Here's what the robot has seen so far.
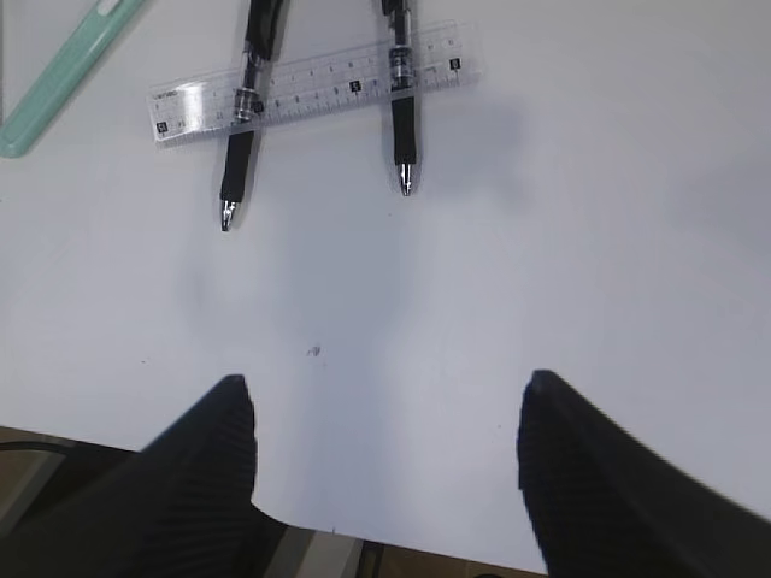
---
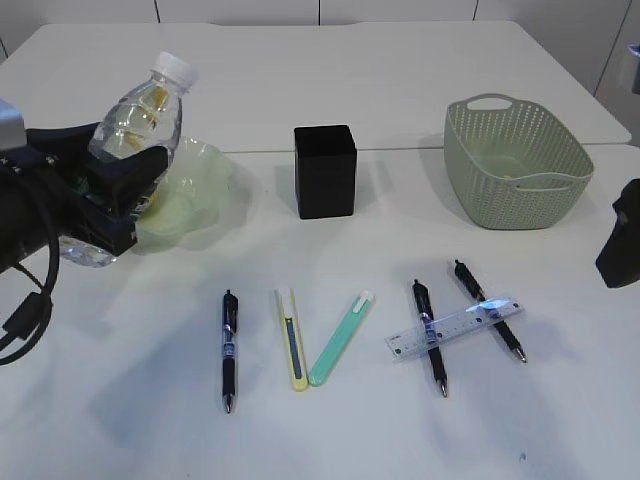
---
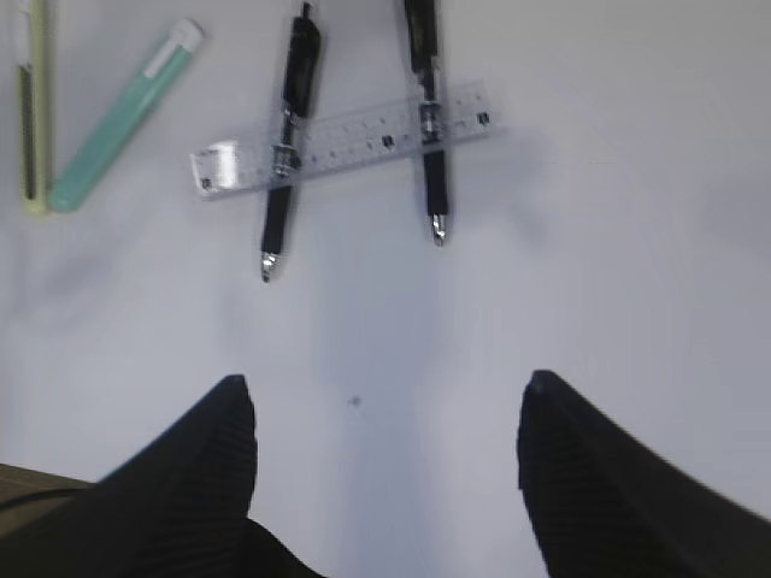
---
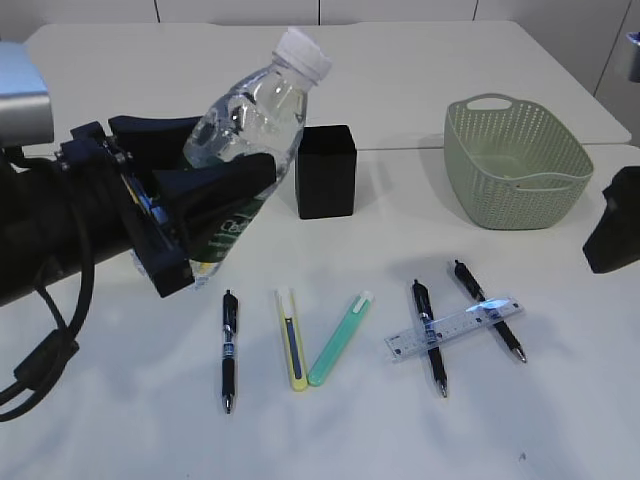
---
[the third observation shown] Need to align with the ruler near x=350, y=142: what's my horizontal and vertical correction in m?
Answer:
Left by 0.013 metres; up by 0.005 metres.
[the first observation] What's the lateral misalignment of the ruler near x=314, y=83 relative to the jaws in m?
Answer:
Left by 0.030 metres.
